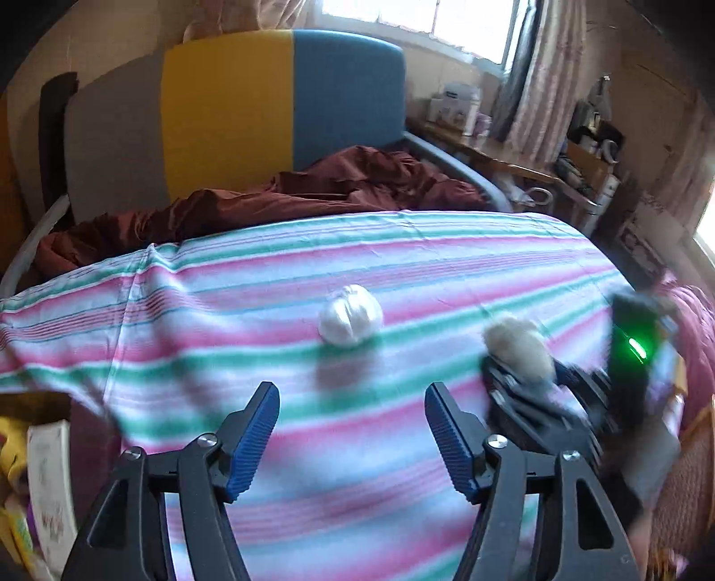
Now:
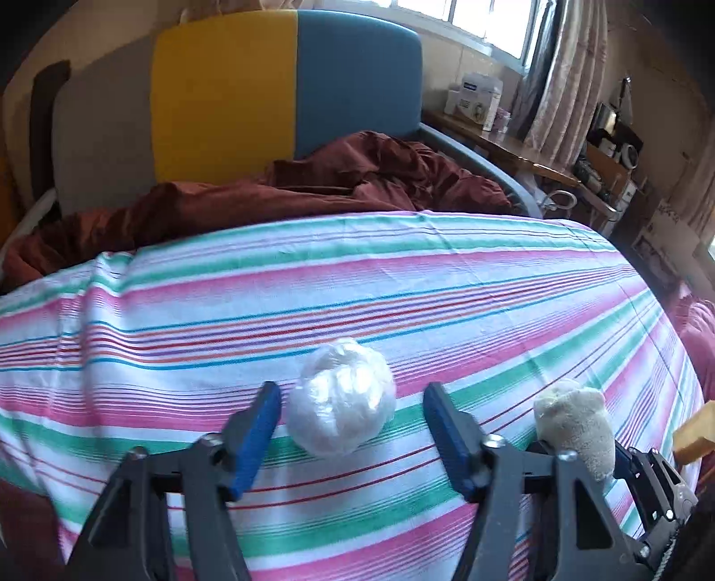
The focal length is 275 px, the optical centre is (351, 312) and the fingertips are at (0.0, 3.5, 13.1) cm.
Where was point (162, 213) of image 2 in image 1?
[198, 214]
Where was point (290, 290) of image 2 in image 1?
[309, 265]
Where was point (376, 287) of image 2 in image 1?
[368, 261]
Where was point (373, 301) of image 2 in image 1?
[366, 270]
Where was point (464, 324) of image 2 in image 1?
[430, 284]
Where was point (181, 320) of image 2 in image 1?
[234, 283]
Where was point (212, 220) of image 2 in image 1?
[245, 219]
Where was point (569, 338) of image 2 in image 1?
[518, 298]
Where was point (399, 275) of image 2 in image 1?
[384, 254]
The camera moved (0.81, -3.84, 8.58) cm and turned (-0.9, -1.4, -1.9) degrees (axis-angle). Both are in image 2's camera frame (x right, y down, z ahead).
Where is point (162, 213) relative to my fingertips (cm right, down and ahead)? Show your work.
In image 1: (198, 214)
Lens distortion: too large to triangulate
Estimated depth ≈ 19.9 cm
Right of the camera ≈ -17.5 cm
Down from the camera ≈ -9.2 cm
From the fingertips = (right, down, depth) - fingertips = (-17.5, -9.2, 19.9) - (0.0, 3.5, 13.1) = (-17.5, -12.7, 6.8) cm
Would the fingertips close on that exact spot? no
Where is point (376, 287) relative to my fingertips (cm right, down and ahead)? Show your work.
In image 1: (368, 261)
Lens distortion: small
Without the rotation = (368, 261) rotated by (0.9, 1.4, 1.9) degrees = (377, 257)
Shift in y = 257 - 287 = -30 px
Pixels from centre = 257 - 312 = -55 px
Depth = (focal length * move down - pixels from centre * move ahead) / shift = (275 * (-3.84) - (-55) * 8.58) / (-30) = (-1056 - (-471.9)) / (-30) = -584.1 / (-30) = 19.5 cm
Right of the camera = (x - centre x) * depth / focal length = (376 - 351) * 19.5 / 275 = 1.8 cm
Down from the camera = (y - centre y) * depth / focal length = (287 - 312) * 19.5 / 275 = -1.8 cm
From the fingertips = (right, down, depth) - fingertips = (1.8, -1.8, 19.5) - (0.0, 3.5, 13.1) = (1.8, -5.3, 6.4) cm
Would the fingertips close on that exact spot? no
